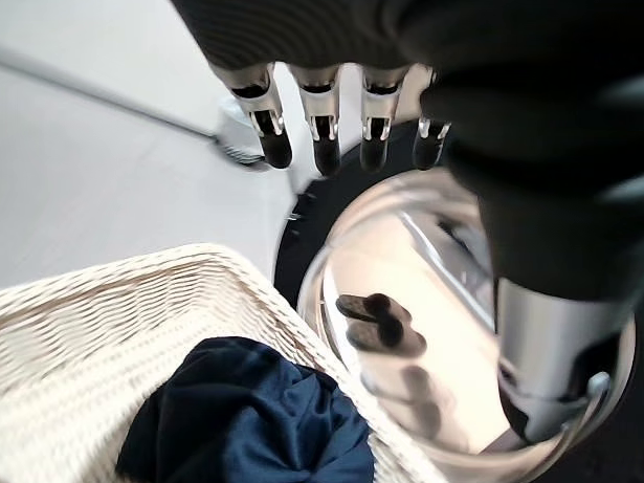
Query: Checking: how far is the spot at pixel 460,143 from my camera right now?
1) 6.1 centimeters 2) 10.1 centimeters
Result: 1)
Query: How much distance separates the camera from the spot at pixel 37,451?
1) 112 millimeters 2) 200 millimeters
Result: 2)
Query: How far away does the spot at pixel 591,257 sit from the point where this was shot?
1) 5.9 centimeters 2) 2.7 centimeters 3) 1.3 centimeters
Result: 1)
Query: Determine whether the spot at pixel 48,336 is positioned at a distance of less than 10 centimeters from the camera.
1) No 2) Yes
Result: 1)
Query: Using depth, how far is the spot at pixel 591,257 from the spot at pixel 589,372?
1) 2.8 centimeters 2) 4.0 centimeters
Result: 2)
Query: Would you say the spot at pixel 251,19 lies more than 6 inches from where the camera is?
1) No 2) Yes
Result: 1)
